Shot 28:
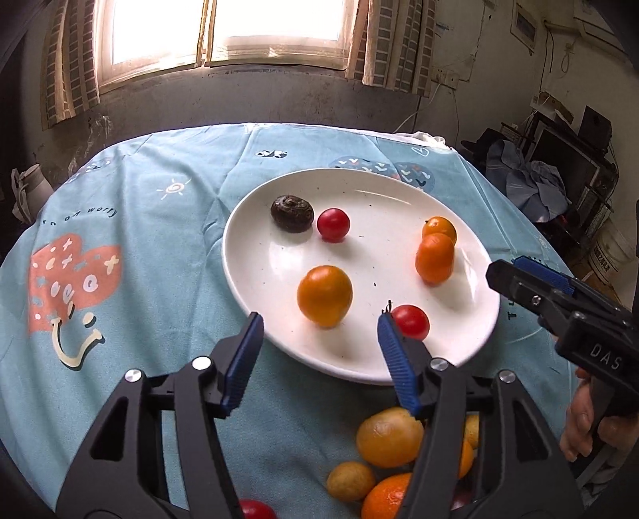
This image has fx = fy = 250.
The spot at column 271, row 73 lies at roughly 73.1 cm from the camera.
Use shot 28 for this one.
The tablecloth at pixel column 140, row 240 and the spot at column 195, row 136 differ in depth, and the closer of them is the tablecloth at pixel column 140, row 240.
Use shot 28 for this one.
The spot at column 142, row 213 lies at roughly 21.5 cm from the camera.
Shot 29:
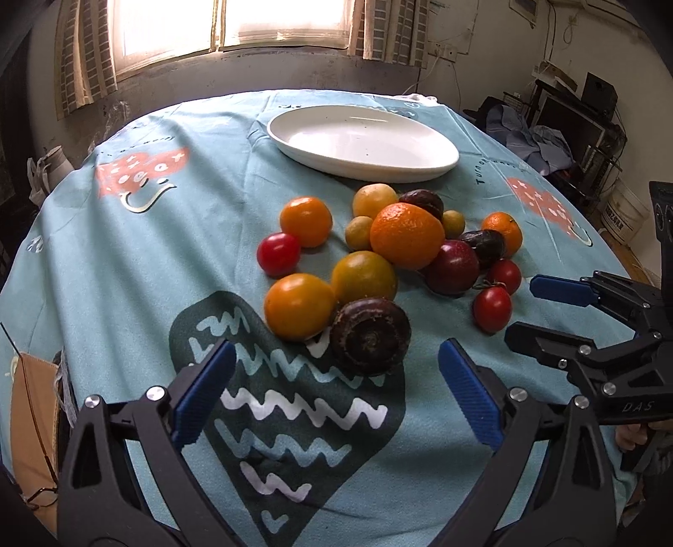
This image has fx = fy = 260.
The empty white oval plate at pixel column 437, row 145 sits 33.4 cm from the camera.
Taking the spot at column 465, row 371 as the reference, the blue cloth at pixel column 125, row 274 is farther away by 6.5 cm.
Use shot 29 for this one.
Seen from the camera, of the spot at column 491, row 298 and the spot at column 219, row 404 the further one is the spot at column 491, row 298.
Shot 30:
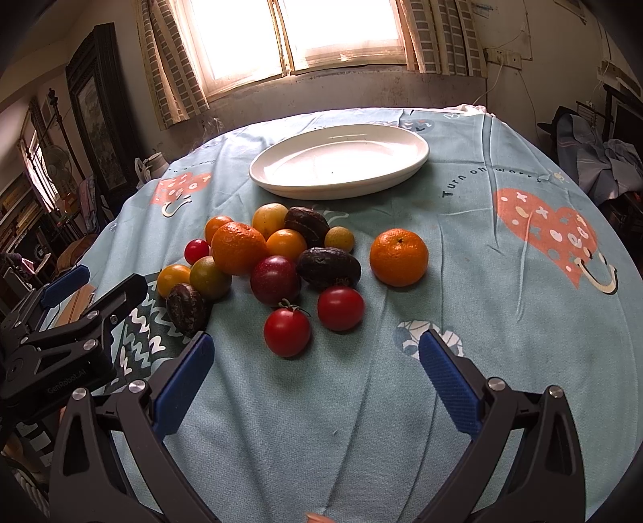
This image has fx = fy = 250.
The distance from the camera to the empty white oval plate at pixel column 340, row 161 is 34.6 cm.
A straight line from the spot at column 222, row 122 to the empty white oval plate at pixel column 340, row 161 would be 111.4 cm long.
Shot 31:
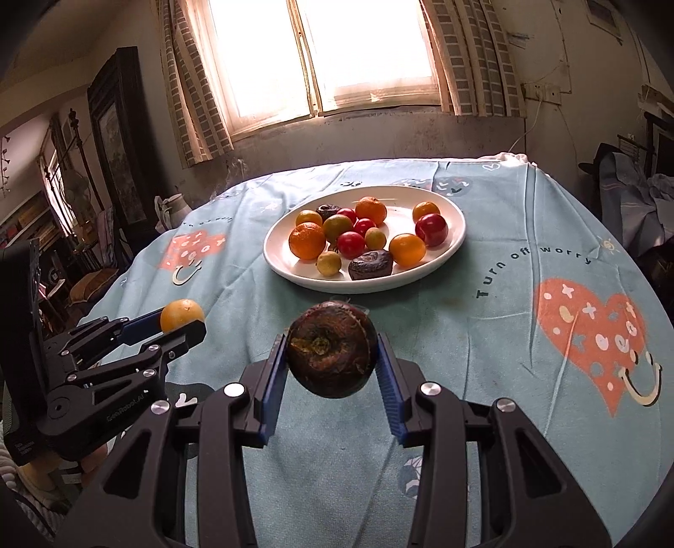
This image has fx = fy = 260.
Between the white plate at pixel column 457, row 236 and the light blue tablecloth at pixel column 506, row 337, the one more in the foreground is the light blue tablecloth.
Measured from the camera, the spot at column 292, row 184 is 63.1 cm away.
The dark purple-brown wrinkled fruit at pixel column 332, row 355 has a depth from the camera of 10.3 cm.
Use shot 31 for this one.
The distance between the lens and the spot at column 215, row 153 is 108.9 cm.
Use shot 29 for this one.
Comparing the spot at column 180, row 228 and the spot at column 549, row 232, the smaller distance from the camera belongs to the spot at column 180, row 228.
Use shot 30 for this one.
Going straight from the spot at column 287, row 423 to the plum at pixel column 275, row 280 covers 9.5 cm.
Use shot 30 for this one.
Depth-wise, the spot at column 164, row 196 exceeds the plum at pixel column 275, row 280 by 23.3 cm.
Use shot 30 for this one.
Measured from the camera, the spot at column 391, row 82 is 85.1 cm away.
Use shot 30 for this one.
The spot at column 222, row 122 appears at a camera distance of 110.2 cm.
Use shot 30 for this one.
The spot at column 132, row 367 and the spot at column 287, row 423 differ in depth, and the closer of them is the spot at column 287, row 423.
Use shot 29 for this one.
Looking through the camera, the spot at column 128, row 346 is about 11.7 cm away.
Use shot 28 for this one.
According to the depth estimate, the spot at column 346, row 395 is 14.0 cm from the camera.
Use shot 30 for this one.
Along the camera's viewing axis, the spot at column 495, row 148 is 28.9 cm out.
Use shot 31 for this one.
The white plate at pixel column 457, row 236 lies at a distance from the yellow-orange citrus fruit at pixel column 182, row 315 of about 27.6 cm.
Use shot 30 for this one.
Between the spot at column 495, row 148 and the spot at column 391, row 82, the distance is 83.8 cm.
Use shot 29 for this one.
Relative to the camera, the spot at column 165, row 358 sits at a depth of 11.8 cm.
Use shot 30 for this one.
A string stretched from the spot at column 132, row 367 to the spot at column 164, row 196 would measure 35.3 cm.
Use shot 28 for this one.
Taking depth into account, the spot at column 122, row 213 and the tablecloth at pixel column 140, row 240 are 5.4 cm apart.
